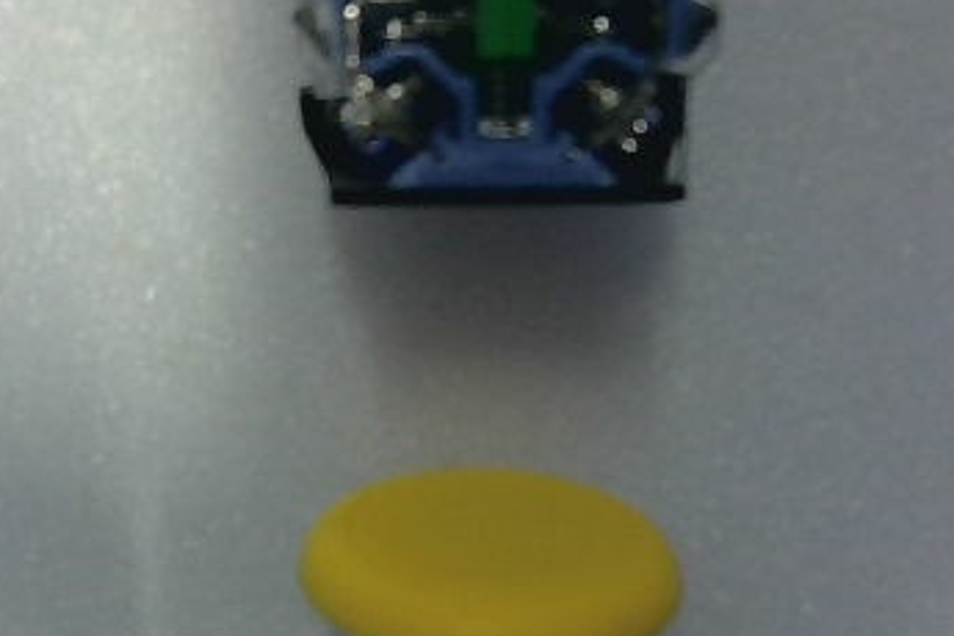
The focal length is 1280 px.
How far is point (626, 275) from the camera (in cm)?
14.7
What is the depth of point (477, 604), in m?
0.12
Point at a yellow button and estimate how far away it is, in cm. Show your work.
Pixel: (463, 568)
Endpoints: (302, 572), (678, 572)
Size in pixels = 678 - 302 = 376 px
True size ≈ 4.0 cm
Depth = focal length · true size / size in pixels = 1280 · 4.0 / 376 = 13.6 cm
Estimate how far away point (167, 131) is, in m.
0.14
